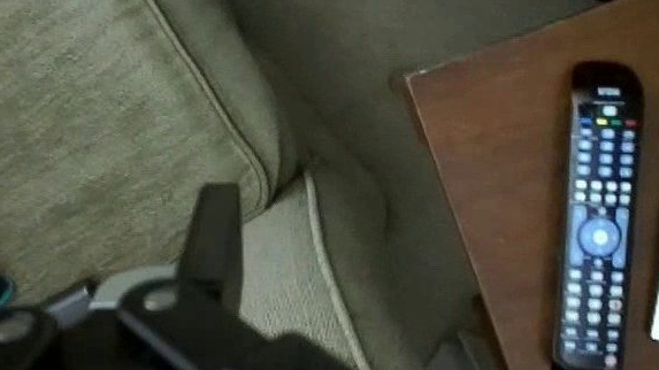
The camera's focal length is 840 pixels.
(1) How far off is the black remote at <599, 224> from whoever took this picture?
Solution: Roughly 577 millimetres.
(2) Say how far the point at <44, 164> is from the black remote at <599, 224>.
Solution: Roughly 467 millimetres.
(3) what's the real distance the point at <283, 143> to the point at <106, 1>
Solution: Roughly 206 millimetres.
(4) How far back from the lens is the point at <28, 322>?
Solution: Roughly 109 millimetres.
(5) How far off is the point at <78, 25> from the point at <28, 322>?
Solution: Roughly 652 millimetres.
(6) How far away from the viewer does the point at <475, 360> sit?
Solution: Roughly 1096 millimetres.
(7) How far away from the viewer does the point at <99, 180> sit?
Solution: Roughly 748 millimetres.
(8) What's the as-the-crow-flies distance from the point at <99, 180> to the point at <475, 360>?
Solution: Roughly 568 millimetres.
